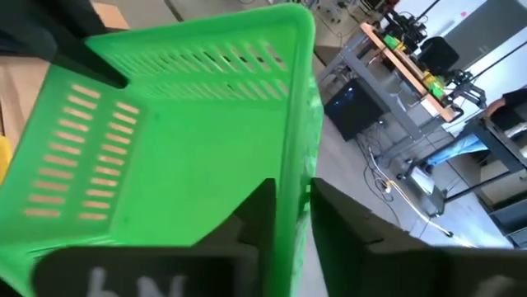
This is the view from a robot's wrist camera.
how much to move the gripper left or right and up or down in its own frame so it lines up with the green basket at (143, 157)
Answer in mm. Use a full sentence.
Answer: To center the green basket at (143, 157) on the tool axis, the gripper moves 100 mm left and 22 mm down.
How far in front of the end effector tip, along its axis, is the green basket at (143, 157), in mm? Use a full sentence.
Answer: Depth-wise, along the approach, the green basket lies in front of the fingers by 85 mm.
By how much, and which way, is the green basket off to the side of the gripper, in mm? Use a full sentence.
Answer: Centering the tool tip on the green basket calls for a sideways translation of 100 mm left.
